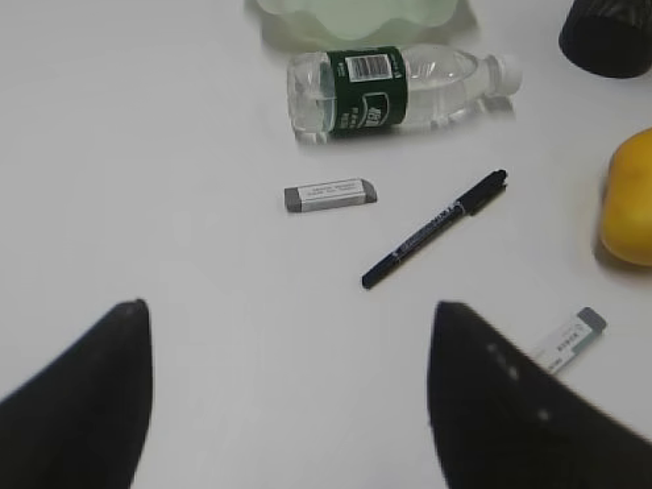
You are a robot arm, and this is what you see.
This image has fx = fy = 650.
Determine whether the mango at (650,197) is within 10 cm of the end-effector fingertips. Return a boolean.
false
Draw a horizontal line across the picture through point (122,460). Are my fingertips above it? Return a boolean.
true
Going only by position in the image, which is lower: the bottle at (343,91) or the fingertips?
the fingertips
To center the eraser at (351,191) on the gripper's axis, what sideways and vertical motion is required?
4.8 cm to the right / 9.5 cm down
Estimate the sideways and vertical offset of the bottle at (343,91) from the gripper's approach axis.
4.3 cm to the right / 3.3 cm down
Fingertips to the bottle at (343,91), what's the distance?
35.2 cm
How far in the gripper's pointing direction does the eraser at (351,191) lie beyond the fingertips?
31.2 cm
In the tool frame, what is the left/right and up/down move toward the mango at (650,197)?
22.3 cm to the right / 7.9 cm down
